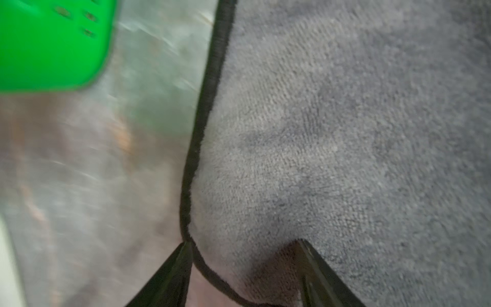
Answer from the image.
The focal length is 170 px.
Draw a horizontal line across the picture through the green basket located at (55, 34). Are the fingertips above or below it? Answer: Below.
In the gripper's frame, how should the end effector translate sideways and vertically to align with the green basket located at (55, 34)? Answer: Left: 9.3 cm, up: 9.8 cm.
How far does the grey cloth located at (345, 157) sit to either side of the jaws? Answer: Right: 4.7 cm.
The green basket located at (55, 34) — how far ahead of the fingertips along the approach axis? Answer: 3.7 cm.
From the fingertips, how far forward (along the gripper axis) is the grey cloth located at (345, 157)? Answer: 0.7 cm.
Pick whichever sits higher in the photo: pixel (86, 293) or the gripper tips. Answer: The gripper tips.
